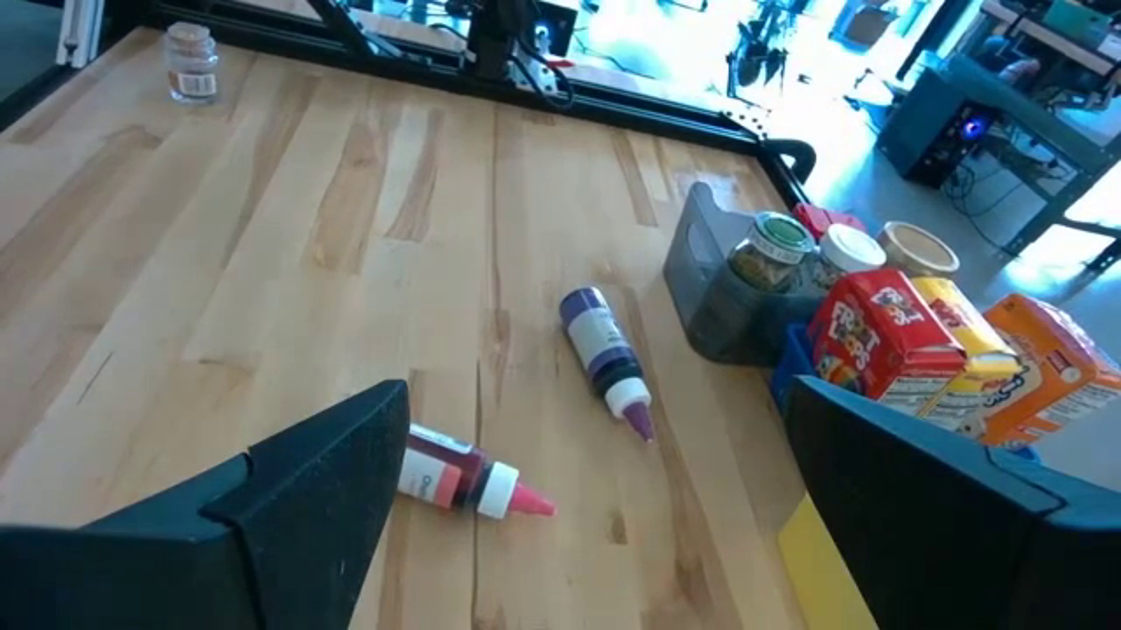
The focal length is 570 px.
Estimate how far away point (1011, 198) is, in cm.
310.7
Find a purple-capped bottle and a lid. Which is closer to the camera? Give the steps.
Purple-capped bottle: at (605, 352), depth: about 38.1 cm
Lid: at (496, 497), depth: about 29.4 cm
Comparison: 29.4 < 38.1
Closer to the camera: lid
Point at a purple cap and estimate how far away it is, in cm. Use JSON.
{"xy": [636, 413], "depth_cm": 36.4}
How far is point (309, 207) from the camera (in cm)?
45.1
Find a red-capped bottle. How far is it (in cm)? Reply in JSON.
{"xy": [452, 478], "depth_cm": 28.9}
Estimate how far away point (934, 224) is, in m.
2.883
